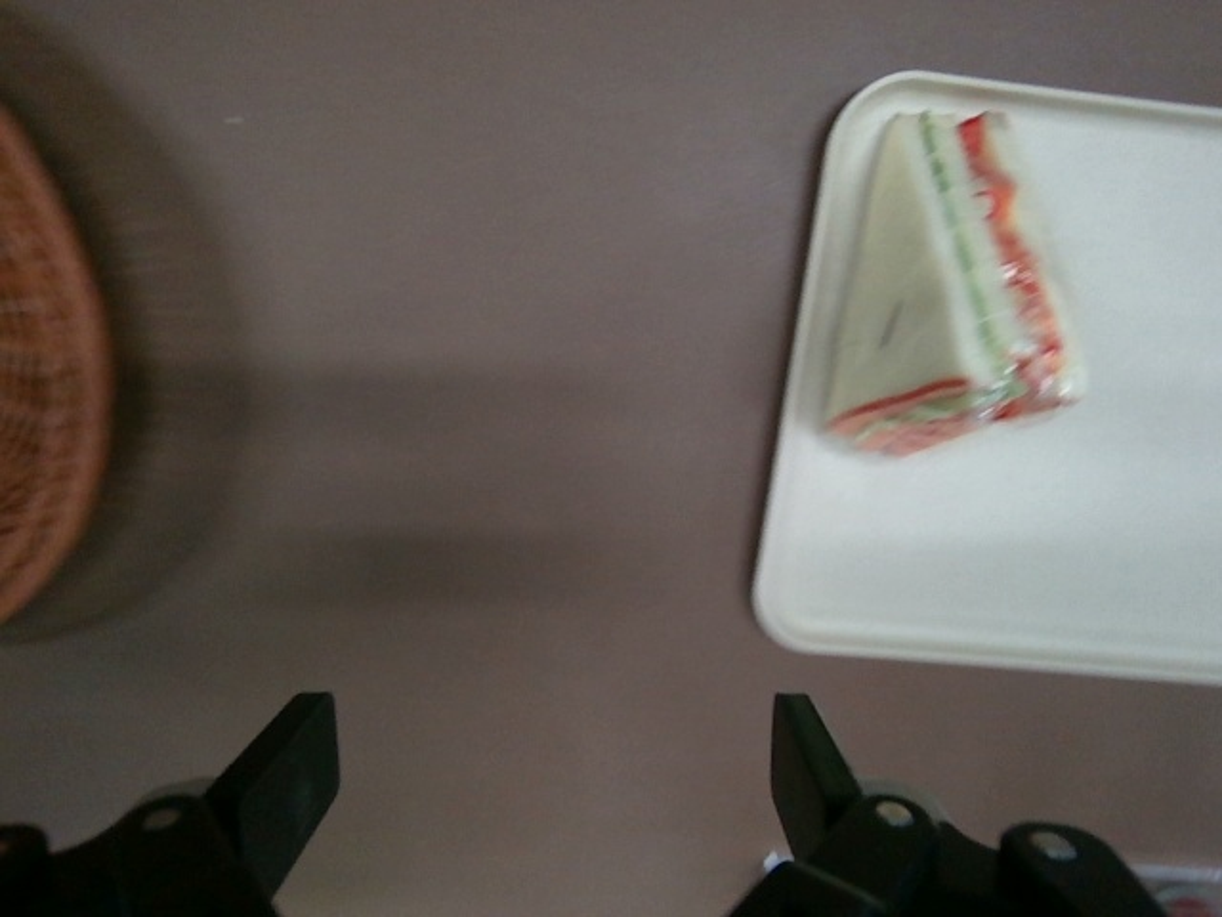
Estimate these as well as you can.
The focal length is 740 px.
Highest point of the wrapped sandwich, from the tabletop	104 millimeters
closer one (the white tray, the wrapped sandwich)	the wrapped sandwich
